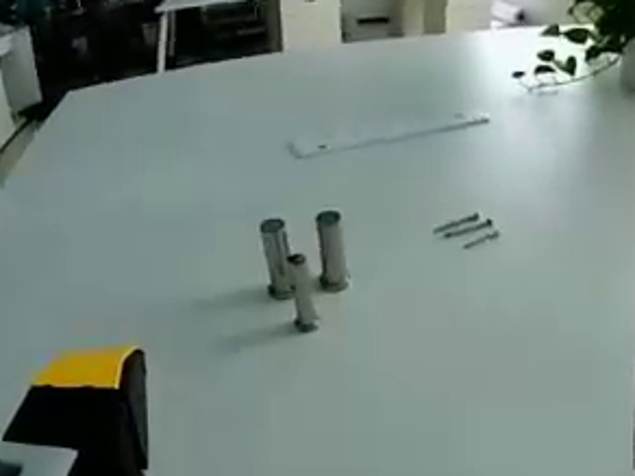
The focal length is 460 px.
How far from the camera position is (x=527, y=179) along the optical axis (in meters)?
0.486

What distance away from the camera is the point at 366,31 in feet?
14.980

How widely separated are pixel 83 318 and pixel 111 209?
183 mm

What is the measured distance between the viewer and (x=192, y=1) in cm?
284.3

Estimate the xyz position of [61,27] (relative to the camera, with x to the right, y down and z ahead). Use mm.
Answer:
(-2365, -1726, 3354)

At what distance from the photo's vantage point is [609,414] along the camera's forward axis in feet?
0.780

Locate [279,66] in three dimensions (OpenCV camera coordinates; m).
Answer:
(-0.092, -0.382, 0.985)

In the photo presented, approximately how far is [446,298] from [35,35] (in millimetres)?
4286

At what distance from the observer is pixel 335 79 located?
0.858m

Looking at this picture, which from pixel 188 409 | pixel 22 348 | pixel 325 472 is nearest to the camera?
pixel 325 472

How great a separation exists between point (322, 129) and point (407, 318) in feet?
1.254

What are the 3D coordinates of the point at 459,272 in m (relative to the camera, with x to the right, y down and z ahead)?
(0.118, 0.031, 0.375)

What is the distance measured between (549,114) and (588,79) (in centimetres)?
26.7

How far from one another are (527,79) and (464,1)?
110.80 inches

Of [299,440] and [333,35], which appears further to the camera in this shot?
[333,35]

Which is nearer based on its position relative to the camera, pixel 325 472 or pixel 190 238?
pixel 325 472

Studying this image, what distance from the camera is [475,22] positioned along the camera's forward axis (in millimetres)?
3162

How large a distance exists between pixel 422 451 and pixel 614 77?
915 millimetres

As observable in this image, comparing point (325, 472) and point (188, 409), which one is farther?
point (188, 409)

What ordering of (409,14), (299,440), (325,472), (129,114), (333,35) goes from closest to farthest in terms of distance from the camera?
1. (325,472)
2. (299,440)
3. (129,114)
4. (333,35)
5. (409,14)

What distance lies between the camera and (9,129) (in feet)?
9.761

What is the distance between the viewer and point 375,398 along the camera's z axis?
285 mm

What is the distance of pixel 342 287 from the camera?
0.373 meters
